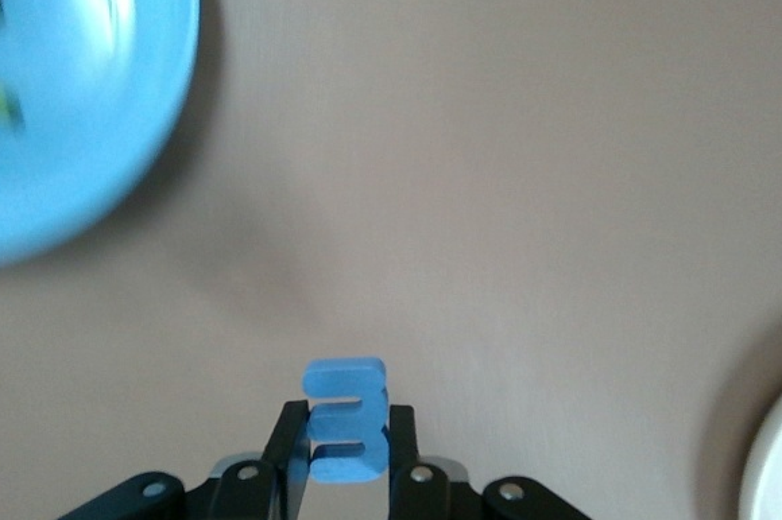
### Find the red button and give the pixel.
I don't see any red button in this image.

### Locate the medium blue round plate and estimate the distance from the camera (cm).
[66, 169], 20.4 centimetres

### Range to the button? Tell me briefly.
There isn't a button in this view.

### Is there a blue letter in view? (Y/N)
Y

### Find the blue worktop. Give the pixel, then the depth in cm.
I can't tell, because I don't see any blue worktop.

